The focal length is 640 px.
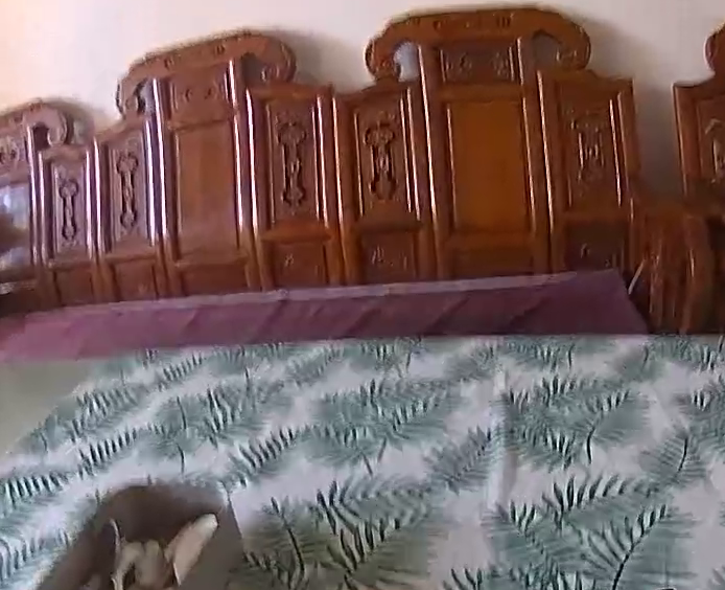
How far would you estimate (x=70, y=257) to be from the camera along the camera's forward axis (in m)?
1.755

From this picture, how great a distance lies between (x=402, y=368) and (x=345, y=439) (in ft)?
0.551

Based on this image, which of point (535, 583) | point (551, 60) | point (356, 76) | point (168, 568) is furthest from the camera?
point (356, 76)

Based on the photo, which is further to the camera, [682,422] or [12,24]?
[12,24]

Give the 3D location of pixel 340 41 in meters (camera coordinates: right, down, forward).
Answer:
(-0.057, -0.640, 1.529)

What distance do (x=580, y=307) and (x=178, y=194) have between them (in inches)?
41.18

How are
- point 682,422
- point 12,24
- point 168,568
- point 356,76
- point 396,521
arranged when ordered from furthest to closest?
point 12,24 > point 356,76 > point 682,422 > point 396,521 > point 168,568

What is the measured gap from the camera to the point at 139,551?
1.560ft

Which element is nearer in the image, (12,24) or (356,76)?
(356,76)

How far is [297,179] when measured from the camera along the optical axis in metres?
1.563

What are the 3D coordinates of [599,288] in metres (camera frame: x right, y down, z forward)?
(0.503, -0.027, 1.316)

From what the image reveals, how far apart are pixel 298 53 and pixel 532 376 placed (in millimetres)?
1143

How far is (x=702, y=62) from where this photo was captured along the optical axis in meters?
1.320

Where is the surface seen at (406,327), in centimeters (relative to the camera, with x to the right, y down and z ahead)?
(8.5, 6.3, 124.0)

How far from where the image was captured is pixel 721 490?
491mm

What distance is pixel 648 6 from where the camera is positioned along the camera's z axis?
1.322 meters

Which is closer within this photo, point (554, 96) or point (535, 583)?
point (535, 583)

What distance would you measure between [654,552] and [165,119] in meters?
1.570

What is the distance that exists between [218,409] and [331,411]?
0.147 metres

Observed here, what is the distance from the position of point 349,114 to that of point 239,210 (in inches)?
14.31

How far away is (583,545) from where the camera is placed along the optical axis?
45.7 cm

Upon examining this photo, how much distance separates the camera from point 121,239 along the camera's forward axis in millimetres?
1706

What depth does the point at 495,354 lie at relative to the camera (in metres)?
0.813
